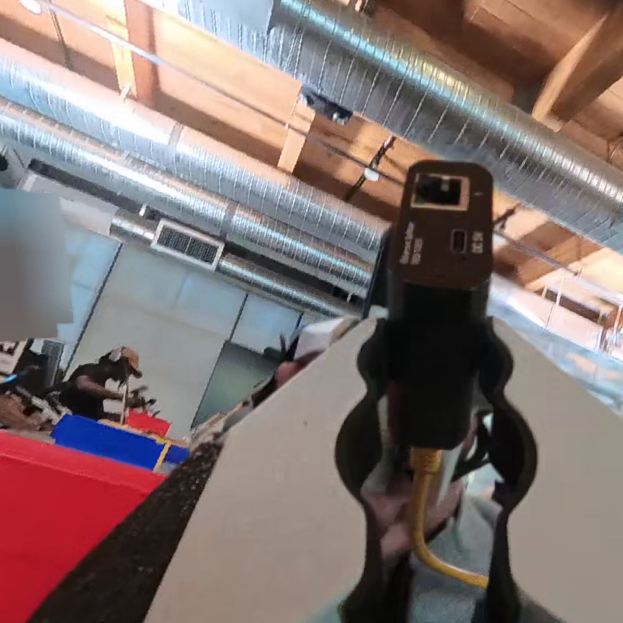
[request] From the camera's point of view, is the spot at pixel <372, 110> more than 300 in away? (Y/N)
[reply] N.
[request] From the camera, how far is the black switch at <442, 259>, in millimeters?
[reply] Maybe 126 mm.
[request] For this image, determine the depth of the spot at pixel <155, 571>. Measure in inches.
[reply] I'd estimate 3.0 in.
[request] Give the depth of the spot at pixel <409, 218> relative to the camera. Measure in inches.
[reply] It's 5.4 in away.
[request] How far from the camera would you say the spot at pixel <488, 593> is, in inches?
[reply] Maybe 2.8 in.
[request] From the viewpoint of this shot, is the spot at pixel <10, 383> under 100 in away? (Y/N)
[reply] Y.
